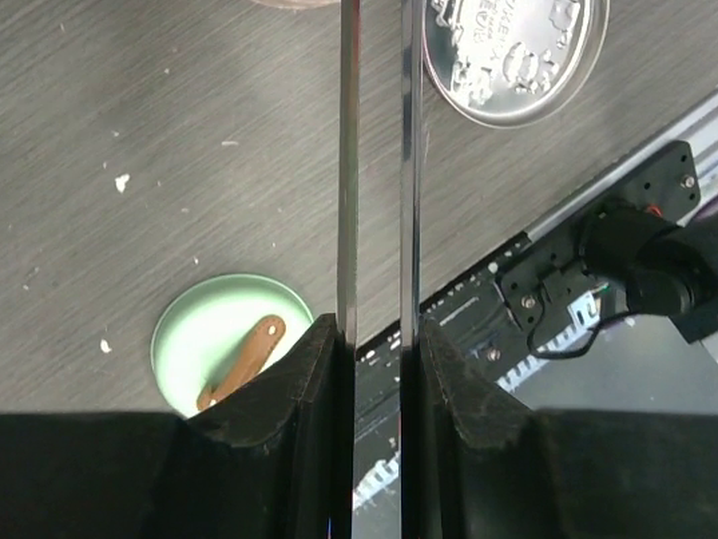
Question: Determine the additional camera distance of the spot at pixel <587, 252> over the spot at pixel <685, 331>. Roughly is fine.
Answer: 8 cm

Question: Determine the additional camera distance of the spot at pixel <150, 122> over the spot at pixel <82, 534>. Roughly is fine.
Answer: 27 cm

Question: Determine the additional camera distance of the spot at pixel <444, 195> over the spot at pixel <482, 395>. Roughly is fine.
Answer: 29 cm

